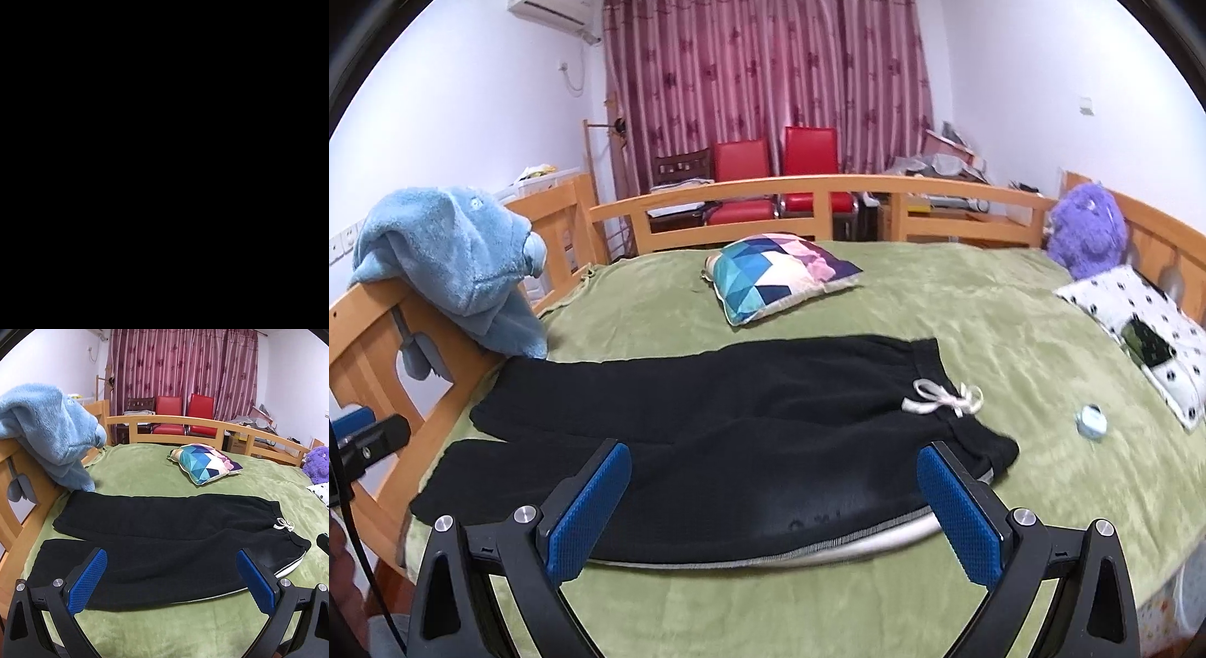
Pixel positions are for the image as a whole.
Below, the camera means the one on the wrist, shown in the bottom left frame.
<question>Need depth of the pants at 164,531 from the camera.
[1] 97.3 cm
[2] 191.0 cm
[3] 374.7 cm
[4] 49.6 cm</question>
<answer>4</answer>
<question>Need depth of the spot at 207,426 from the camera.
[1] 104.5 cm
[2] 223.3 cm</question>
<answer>1</answer>
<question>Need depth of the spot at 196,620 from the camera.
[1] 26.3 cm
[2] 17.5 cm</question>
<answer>1</answer>
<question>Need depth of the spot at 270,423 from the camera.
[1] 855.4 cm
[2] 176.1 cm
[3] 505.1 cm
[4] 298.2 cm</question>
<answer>2</answer>
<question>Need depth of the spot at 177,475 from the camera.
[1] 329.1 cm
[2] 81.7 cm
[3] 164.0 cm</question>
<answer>2</answer>
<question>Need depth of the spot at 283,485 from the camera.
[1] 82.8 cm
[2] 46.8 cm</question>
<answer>1</answer>
